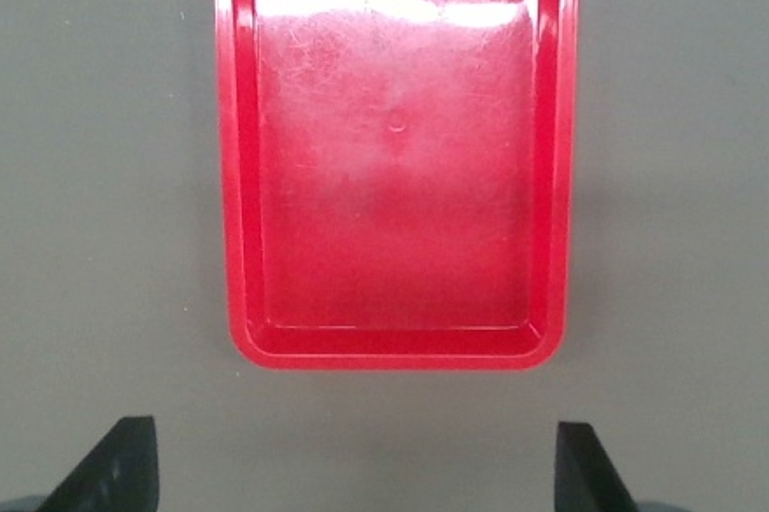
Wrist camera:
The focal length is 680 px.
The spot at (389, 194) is 0.00 m above the tabletop.
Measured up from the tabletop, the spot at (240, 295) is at 0.03 m.
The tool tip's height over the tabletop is 0.39 m.
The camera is 0.54 m above the tabletop.
